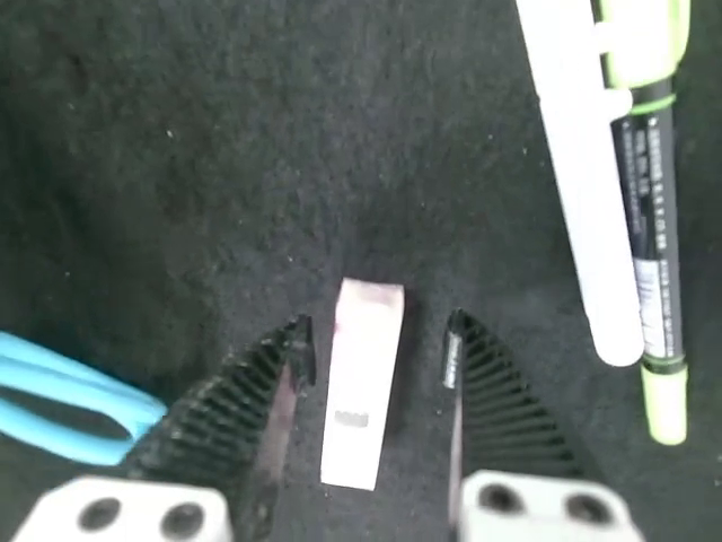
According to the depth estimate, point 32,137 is 12cm from the camera.
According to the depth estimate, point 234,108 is 12cm from the camera.
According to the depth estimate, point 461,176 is 12cm from the camera.
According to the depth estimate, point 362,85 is 11cm from the camera.
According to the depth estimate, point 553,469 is 8cm from the camera.
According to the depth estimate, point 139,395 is 13cm from the camera.
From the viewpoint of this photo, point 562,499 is 8cm away.
